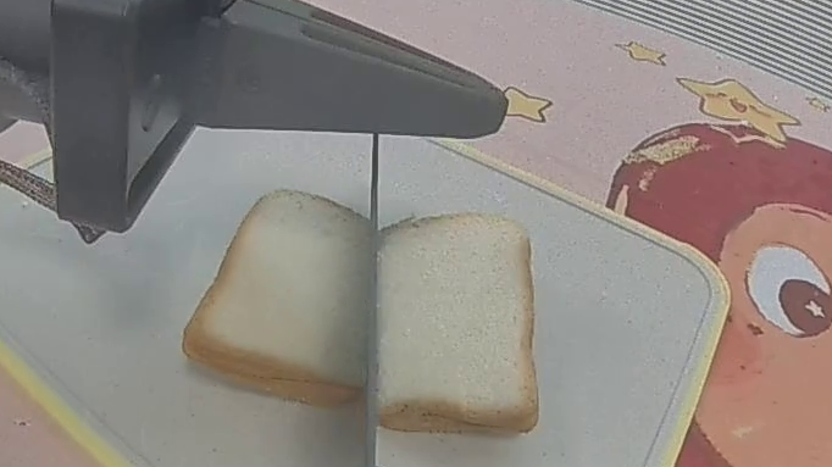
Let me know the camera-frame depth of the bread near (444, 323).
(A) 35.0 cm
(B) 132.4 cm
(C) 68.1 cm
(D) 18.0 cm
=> D
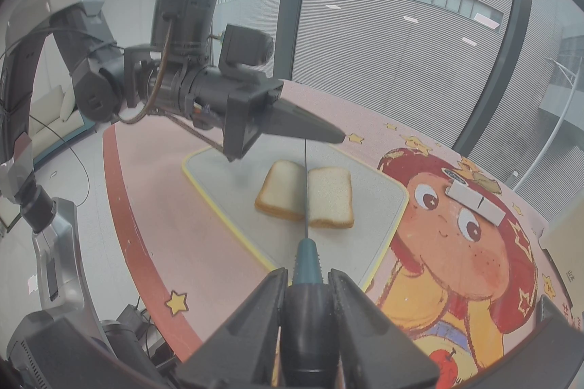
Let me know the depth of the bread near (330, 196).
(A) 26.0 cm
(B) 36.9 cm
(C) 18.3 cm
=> C
